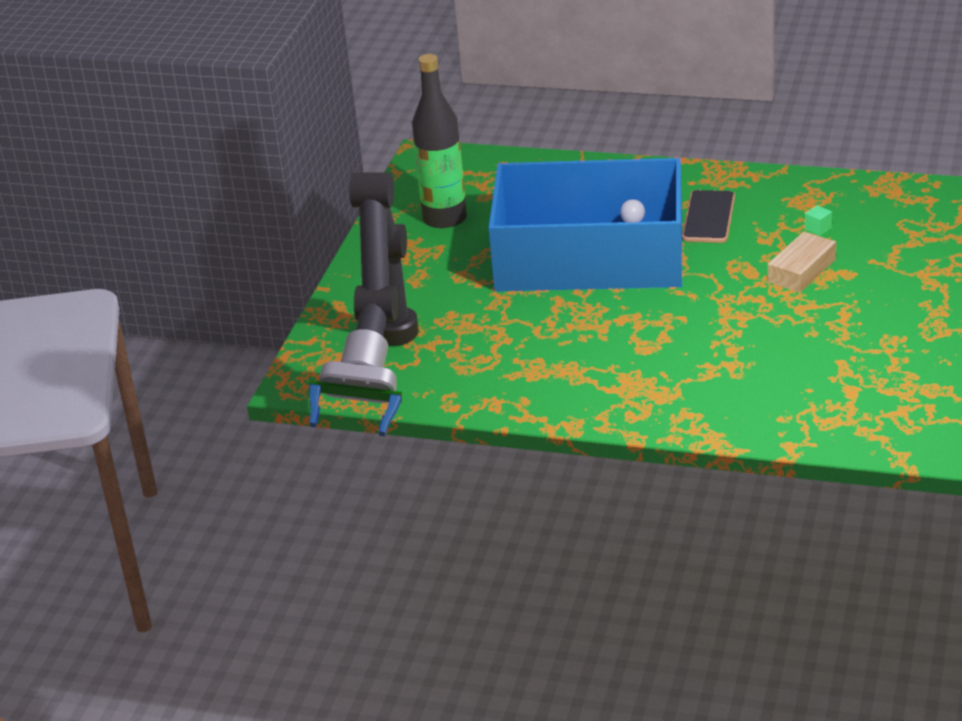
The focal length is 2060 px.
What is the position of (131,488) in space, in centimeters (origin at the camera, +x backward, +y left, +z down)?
(-397.1, 67.6, 24.8)

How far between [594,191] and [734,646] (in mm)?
808

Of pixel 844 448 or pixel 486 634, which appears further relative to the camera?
pixel 486 634

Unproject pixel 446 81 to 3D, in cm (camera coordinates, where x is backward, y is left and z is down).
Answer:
(-522.2, 8.7, -71.0)

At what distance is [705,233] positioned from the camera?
11.079 feet

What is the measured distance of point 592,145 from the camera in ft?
16.069

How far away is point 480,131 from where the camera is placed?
196.69 inches

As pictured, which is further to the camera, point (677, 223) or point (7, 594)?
point (7, 594)

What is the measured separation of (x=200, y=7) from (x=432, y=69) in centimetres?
98.1

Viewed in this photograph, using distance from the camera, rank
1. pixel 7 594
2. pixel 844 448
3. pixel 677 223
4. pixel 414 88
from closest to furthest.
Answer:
pixel 844 448 → pixel 677 223 → pixel 7 594 → pixel 414 88

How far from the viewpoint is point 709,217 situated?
3416 millimetres

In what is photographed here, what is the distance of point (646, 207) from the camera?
341.4 cm

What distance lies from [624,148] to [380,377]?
2107 millimetres

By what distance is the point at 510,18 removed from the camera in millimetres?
5055

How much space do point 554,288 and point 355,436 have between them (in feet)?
2.897

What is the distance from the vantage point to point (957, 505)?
3.738 metres

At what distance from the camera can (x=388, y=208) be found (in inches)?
119.91

